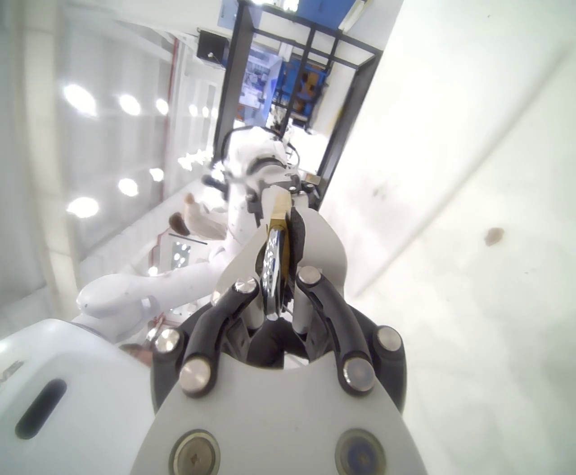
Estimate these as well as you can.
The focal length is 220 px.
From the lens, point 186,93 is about 4.69 meters away.
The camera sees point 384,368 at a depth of 0.06 meters.
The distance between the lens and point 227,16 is 3.27 meters.
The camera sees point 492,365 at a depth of 0.12 meters.
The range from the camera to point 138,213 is 4.78 meters.
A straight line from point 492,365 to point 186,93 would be 5.98 meters long.
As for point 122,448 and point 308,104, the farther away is point 308,104.
